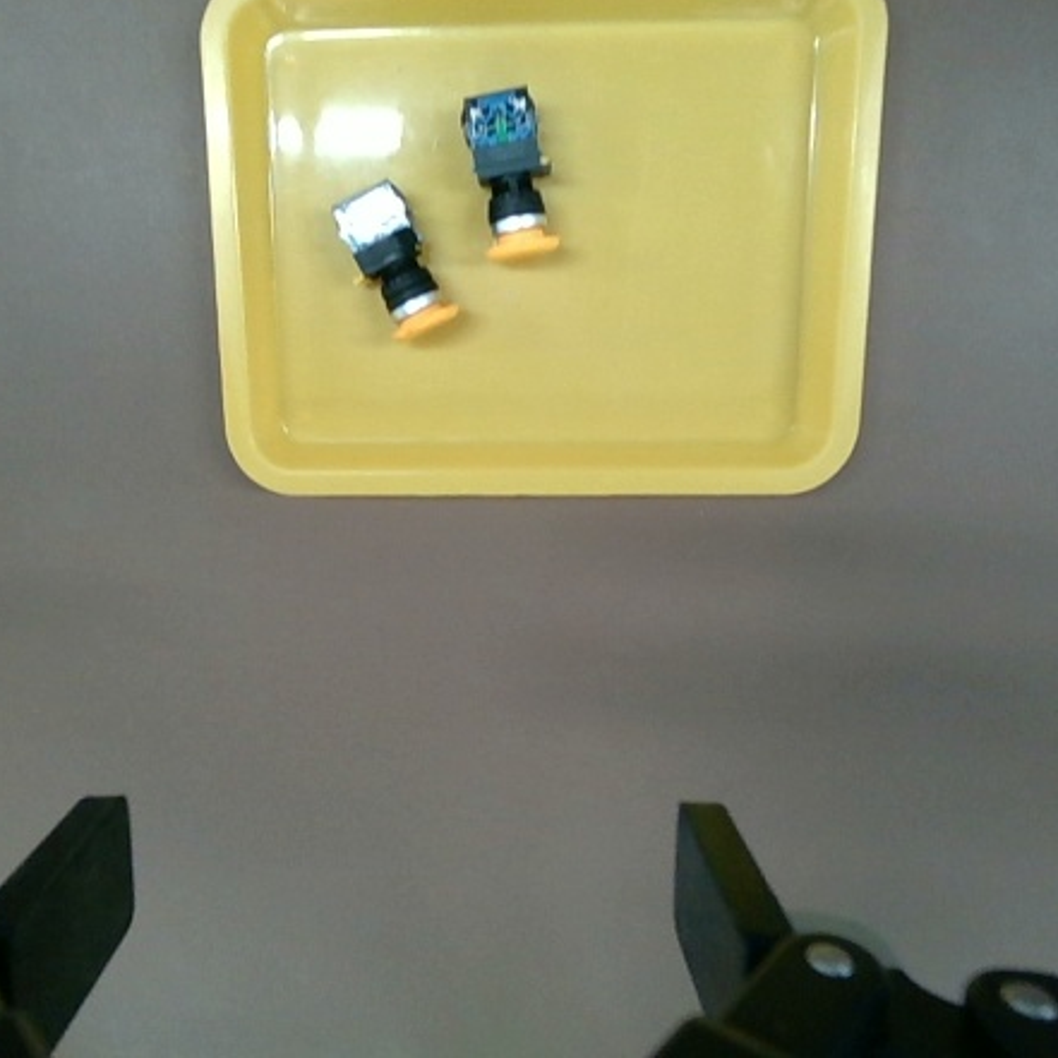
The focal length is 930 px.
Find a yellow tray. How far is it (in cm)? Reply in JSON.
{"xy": [672, 356], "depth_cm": 50.4}
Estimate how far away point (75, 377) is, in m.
0.521
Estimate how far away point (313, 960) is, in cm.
59.2
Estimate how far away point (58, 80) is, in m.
0.488
